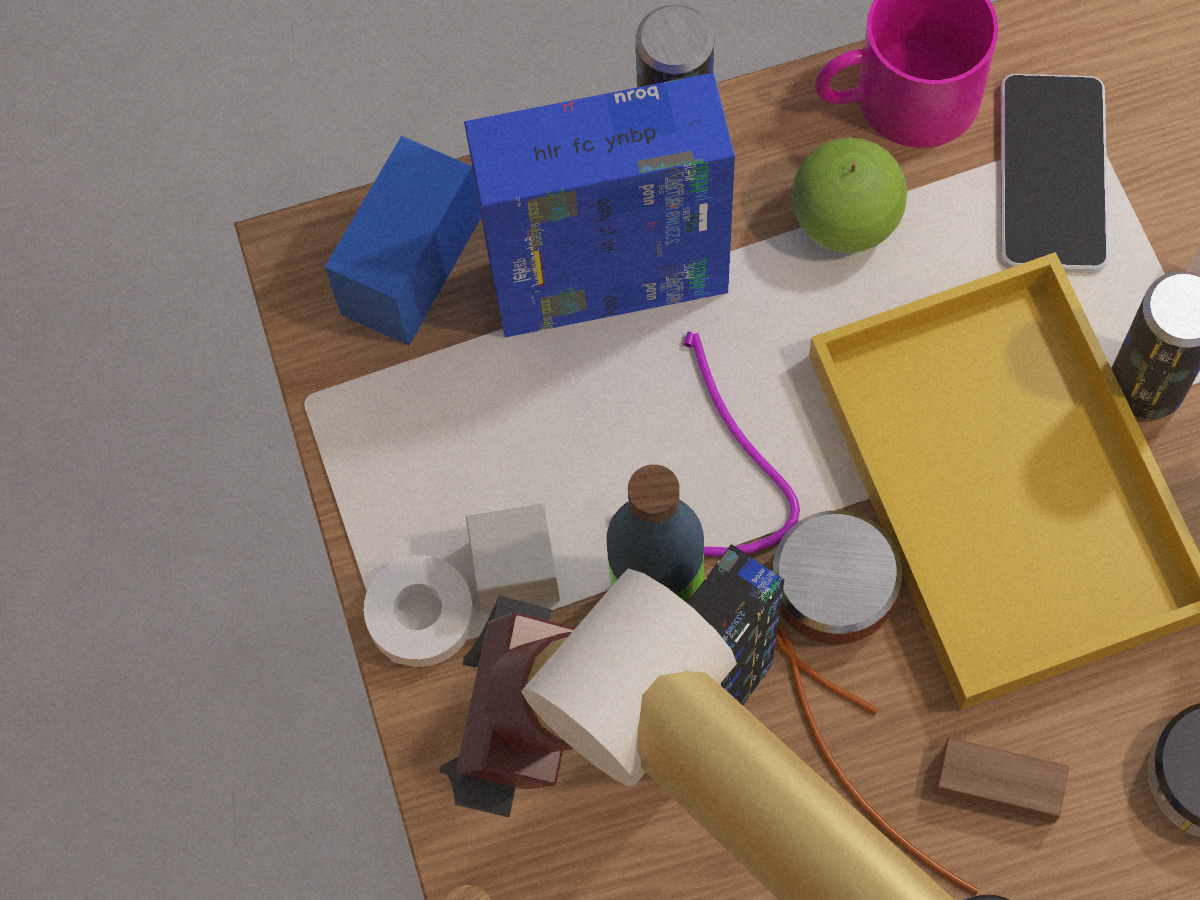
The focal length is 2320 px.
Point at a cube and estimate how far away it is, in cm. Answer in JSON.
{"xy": [512, 556], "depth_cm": 151.0}
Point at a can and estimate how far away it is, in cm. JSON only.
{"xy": [1162, 347], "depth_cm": 147.4}
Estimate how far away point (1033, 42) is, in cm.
169.3
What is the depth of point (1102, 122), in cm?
165.7
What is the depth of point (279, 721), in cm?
241.6
